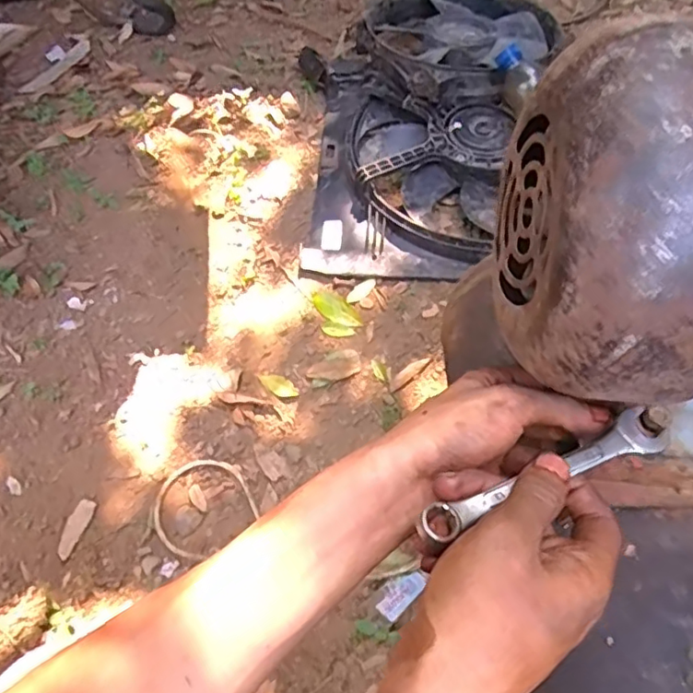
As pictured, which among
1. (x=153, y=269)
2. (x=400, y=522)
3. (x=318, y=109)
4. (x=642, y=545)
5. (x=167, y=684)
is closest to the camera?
(x=167, y=684)

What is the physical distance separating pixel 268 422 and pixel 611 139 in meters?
0.55

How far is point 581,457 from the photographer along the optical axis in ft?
0.96

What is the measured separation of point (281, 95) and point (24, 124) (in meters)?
0.42

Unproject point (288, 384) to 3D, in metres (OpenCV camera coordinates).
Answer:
(-0.071, 0.047, 0.729)

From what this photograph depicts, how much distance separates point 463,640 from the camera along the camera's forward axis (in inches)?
8.57

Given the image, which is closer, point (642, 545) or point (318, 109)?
point (642, 545)

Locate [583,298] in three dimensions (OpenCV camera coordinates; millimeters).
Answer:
(91, -19, 226)

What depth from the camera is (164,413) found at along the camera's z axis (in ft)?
2.34

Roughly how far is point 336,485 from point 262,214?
0.65 meters

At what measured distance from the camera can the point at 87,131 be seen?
3.119 feet

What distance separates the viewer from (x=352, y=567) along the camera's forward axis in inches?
12.02

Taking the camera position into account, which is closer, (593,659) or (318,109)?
(593,659)

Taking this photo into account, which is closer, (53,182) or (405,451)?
(405,451)

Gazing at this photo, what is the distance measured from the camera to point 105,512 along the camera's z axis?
0.65 metres

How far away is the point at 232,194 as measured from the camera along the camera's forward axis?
88.1 cm

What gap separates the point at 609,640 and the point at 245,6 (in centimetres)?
121.1

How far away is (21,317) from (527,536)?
0.74m

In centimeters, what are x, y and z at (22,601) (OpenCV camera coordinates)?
(-33.1, 26.1, 60.3)

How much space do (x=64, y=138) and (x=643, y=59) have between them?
3.091 ft

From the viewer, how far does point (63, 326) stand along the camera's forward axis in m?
0.77

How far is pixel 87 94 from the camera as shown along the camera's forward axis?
3.253 feet

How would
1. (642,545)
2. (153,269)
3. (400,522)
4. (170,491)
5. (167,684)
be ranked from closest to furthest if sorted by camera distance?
(167,684) → (400,522) → (642,545) → (170,491) → (153,269)
